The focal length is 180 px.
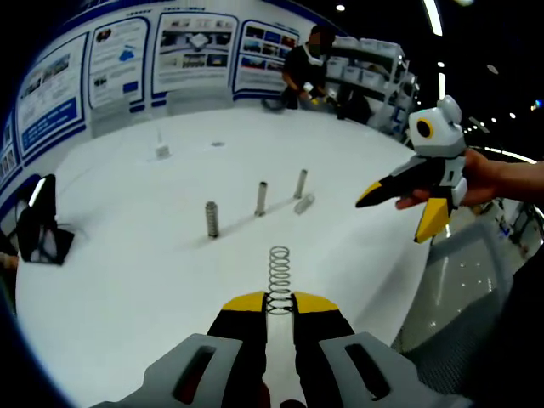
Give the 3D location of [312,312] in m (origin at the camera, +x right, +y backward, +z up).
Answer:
(0.019, -0.078, -0.052)

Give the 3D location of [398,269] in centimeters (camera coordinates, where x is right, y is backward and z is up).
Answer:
(20.5, -23.7, -10.1)

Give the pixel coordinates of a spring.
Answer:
(280,268)

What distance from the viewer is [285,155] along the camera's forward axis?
497 mm

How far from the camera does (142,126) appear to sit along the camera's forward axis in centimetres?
63.6

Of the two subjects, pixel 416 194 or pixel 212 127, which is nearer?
pixel 416 194

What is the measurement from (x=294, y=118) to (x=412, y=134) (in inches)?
36.07

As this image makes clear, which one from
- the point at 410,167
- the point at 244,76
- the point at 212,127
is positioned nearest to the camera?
the point at 410,167

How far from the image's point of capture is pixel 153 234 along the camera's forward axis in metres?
0.222

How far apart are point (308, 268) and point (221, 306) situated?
0.393 ft

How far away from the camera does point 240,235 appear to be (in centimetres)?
25.3

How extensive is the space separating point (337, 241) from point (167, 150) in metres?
0.436

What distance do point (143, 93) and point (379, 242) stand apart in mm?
2201

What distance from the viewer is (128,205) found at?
253 millimetres

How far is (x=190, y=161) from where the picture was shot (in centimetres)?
40.0

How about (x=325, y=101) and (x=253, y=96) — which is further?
(x=253, y=96)

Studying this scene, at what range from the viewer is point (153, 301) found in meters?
0.152

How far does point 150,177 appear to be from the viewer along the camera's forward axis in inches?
12.87
